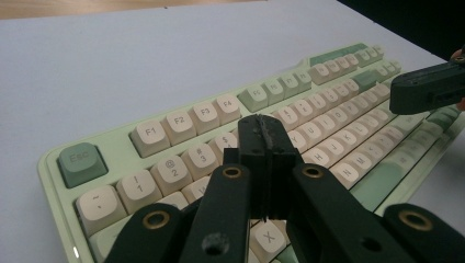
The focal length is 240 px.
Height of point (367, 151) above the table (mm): 30
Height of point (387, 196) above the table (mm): 23
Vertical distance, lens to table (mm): 150
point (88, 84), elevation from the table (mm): 0
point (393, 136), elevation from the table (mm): 30
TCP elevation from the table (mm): 69
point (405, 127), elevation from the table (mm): 31
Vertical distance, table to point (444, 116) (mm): 30
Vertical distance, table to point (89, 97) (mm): 0
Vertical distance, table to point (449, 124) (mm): 27
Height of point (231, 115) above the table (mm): 35
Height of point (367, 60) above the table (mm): 36
